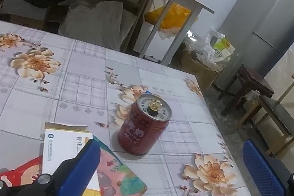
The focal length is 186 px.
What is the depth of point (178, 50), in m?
1.831
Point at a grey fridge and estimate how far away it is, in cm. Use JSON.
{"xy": [271, 19], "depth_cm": 162.5}
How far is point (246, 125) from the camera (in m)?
1.764
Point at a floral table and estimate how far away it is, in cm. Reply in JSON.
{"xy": [20, 98], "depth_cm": 25.1}
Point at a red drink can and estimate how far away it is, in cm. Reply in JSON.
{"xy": [145, 128], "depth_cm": 26.8}
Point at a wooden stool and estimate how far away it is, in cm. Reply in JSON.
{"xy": [250, 86], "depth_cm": 149.0}
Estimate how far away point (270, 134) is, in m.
1.599
